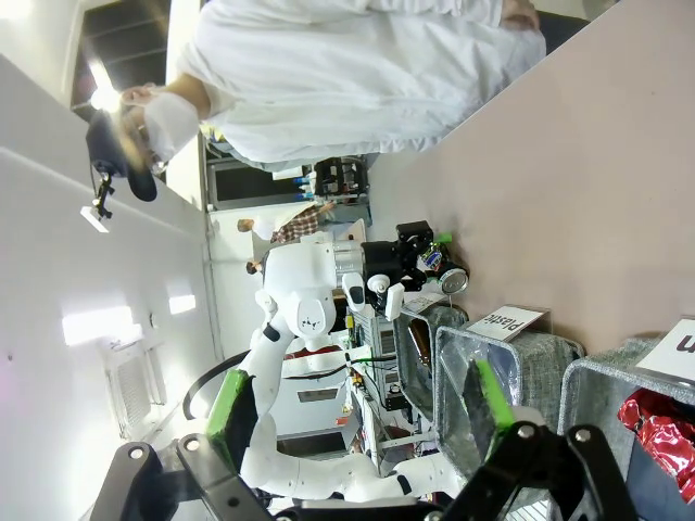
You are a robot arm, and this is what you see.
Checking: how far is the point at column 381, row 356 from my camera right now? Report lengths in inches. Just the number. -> 89.9
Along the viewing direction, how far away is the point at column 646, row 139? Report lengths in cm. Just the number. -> 26.7
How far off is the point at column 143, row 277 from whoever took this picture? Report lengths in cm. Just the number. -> 306.5
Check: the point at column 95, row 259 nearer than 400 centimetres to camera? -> Yes.
